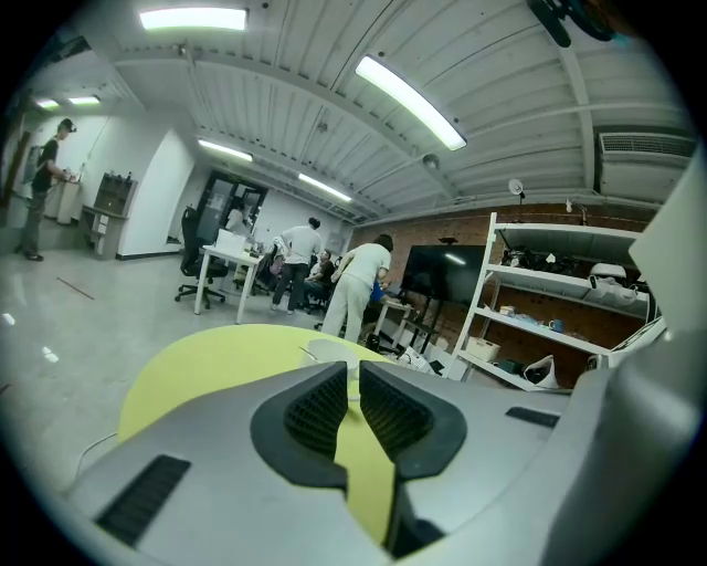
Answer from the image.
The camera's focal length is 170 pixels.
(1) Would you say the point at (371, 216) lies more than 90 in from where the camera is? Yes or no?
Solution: Yes.
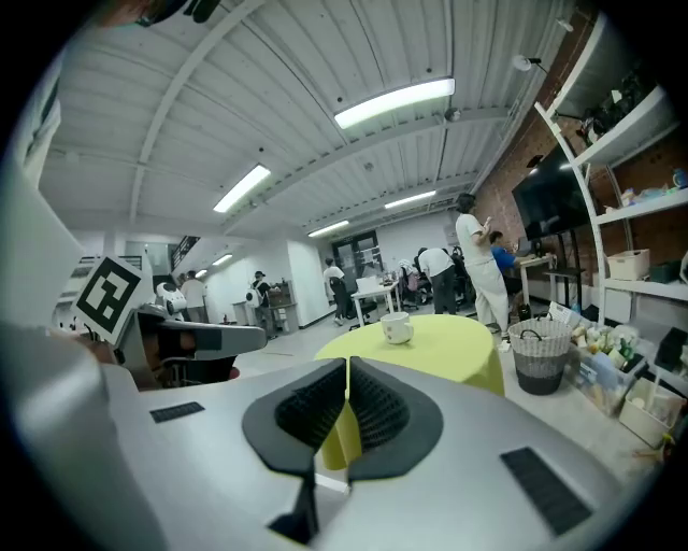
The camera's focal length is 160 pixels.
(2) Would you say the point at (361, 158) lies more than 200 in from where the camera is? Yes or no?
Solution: No.
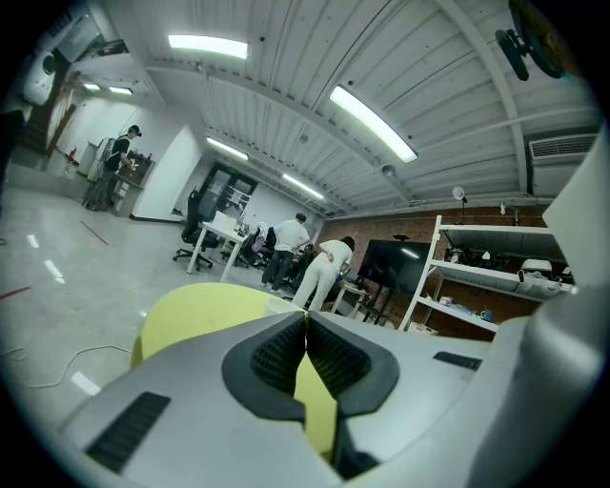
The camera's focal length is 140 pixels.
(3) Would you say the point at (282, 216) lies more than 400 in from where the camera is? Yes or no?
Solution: No.
